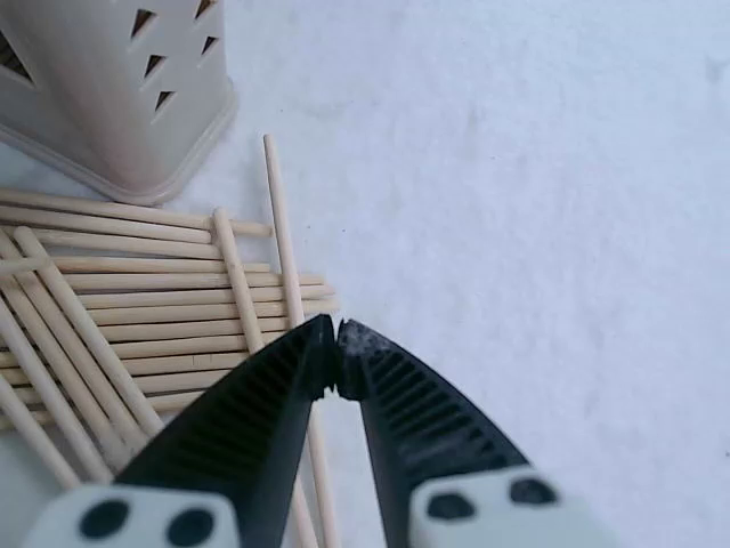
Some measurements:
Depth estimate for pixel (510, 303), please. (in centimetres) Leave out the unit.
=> 22.2
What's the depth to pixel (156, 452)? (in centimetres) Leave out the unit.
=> 8.9
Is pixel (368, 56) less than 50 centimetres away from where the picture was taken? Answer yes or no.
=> Yes.
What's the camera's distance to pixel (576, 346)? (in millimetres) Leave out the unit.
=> 220
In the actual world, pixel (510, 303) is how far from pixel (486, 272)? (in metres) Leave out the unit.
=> 0.017
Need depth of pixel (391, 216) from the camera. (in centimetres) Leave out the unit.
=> 22.8
